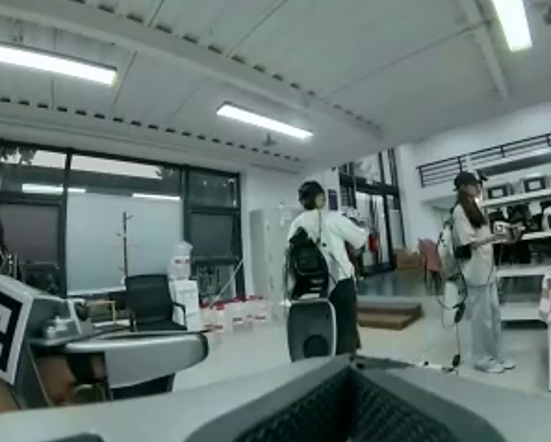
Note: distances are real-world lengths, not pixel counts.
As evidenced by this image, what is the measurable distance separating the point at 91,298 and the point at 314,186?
345.0cm

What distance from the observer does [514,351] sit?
5.650ft

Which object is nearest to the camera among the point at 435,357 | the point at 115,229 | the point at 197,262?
the point at 435,357

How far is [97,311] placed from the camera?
336.2 centimetres

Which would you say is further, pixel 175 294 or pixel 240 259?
pixel 240 259

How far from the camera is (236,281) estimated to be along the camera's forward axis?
15.993ft

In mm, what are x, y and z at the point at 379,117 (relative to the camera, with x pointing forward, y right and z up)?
(3622, 1423, 1478)

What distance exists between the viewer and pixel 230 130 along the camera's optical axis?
13.402ft

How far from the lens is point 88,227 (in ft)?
12.03

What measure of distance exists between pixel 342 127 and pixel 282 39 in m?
1.61

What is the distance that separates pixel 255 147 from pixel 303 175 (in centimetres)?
122.4

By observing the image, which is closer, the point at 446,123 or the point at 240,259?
the point at 446,123

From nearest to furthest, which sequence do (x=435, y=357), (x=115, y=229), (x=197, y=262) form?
(x=435, y=357) → (x=115, y=229) → (x=197, y=262)

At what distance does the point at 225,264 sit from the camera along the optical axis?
4.81 meters

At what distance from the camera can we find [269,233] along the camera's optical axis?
14.369 ft

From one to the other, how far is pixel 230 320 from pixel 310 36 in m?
3.60

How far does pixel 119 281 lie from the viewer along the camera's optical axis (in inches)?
150.06

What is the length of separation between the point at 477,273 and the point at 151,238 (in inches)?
163.02

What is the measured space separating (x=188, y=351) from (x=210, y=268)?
4.61 m

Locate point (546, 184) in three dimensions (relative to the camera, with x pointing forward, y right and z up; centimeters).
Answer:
(201.1, 274.3, 37.5)

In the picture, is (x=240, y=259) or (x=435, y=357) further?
(x=240, y=259)

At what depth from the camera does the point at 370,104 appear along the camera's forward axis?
3.28 m

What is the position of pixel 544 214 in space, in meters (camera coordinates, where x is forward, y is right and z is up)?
(2.024, 2.710, 0.054)
